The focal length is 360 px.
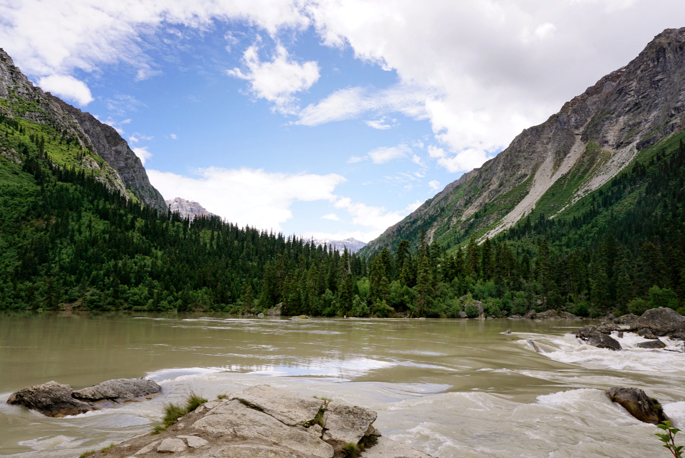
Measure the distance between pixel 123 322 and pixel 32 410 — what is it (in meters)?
53.9

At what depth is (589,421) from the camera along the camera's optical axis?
1208 cm

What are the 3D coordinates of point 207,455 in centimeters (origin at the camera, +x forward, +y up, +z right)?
(616, -390, -233)

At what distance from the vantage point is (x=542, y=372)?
68.5ft

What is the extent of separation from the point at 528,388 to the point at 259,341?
24617 millimetres

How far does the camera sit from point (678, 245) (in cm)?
7962

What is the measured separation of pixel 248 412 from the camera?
816 cm

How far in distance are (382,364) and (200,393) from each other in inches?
484

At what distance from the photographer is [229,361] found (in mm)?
22531

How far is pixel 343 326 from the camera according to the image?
56938 millimetres

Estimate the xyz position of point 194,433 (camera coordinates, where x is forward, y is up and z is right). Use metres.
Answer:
(7.38, -4.21, -3.05)

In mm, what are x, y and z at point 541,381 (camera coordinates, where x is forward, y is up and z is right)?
(18406, -7828, 10230)

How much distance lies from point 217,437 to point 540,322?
81.3m

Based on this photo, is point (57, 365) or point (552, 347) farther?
point (552, 347)

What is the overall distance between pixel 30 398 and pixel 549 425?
16.9 meters

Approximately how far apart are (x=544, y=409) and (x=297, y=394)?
9.48 metres

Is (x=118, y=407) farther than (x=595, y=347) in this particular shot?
No

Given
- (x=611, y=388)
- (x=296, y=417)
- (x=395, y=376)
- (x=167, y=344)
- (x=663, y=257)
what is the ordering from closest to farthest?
(x=296, y=417) → (x=611, y=388) → (x=395, y=376) → (x=167, y=344) → (x=663, y=257)

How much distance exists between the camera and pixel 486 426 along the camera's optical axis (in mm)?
11062

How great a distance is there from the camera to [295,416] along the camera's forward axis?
834 centimetres

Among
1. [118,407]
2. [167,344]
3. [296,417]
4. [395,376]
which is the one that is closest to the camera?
[296,417]

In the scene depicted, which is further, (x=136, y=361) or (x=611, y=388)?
(x=136, y=361)

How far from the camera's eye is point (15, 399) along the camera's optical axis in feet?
39.5
